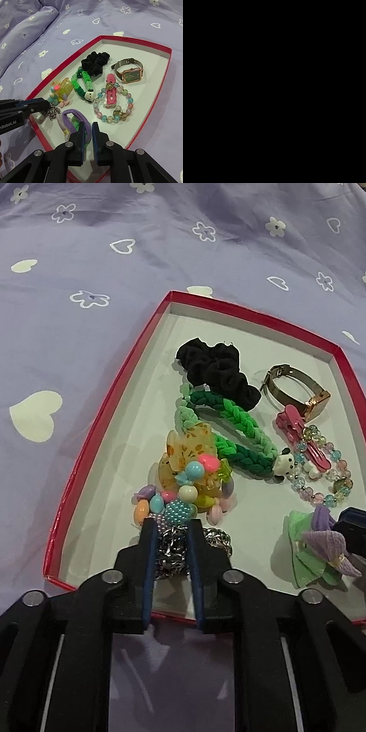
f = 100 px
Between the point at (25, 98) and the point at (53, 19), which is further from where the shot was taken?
the point at (53, 19)
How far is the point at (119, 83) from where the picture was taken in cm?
about 17.4cm
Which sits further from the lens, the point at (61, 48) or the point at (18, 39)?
the point at (18, 39)
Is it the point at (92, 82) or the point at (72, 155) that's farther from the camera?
the point at (92, 82)
